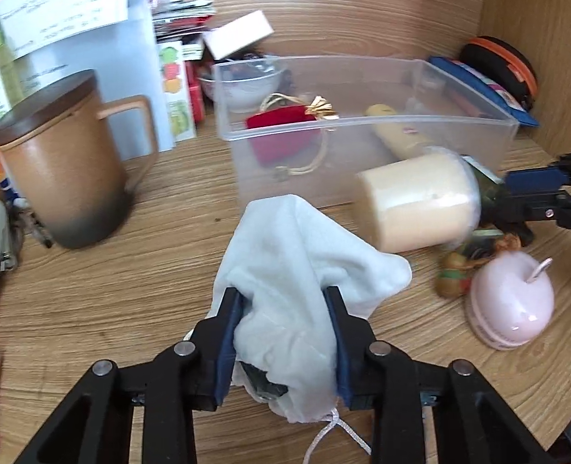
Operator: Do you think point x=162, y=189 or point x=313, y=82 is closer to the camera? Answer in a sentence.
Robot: Point x=162, y=189 is closer to the camera.
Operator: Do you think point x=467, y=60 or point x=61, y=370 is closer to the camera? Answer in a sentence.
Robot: Point x=61, y=370 is closer to the camera.
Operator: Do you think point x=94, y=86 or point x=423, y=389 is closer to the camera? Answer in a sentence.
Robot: Point x=423, y=389 is closer to the camera.
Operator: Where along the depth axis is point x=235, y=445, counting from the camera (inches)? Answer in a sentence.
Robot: I'd estimate 4.1 in.
